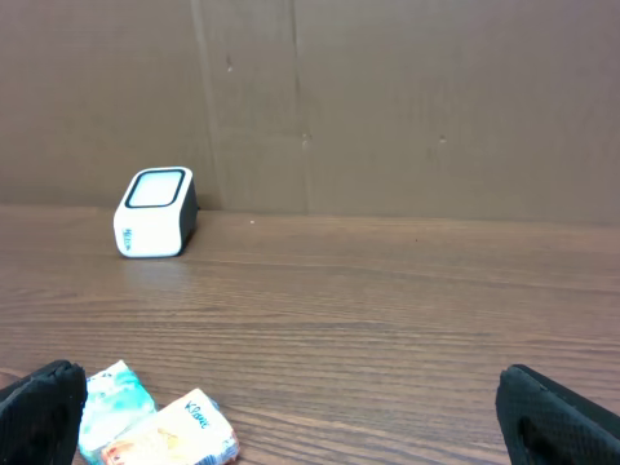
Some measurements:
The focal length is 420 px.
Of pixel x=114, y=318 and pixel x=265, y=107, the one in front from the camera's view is pixel x=114, y=318.
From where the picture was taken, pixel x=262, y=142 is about 0.631 m away.
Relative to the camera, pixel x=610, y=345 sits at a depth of 0.360 m.
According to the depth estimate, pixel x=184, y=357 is 0.377 m from the camera.
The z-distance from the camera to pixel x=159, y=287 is 0.488 m.
